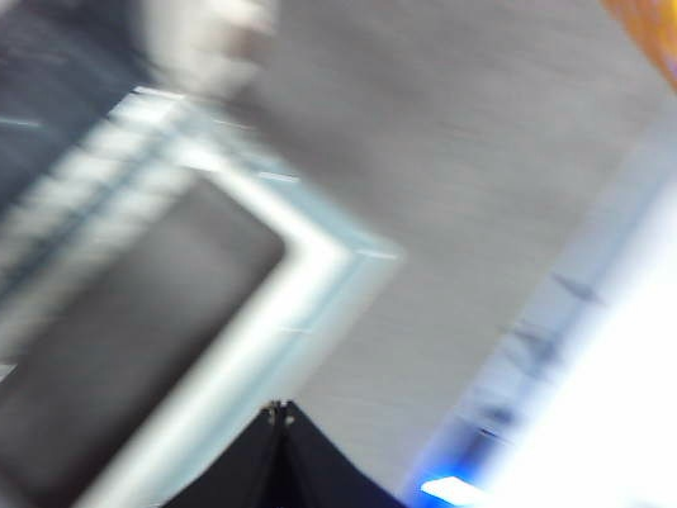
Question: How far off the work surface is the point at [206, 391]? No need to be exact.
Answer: Its height is 0 millimetres.

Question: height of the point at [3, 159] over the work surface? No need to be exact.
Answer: It's 33 millimetres up.

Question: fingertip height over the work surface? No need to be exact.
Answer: I'd estimate 247 millimetres.

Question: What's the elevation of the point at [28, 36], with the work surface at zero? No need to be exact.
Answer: It's 38 millimetres up.

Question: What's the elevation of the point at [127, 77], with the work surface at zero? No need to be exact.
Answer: It's 33 millimetres up.

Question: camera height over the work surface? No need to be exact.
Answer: It's 373 millimetres up.

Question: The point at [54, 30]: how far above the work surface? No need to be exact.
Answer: Its height is 40 millimetres.

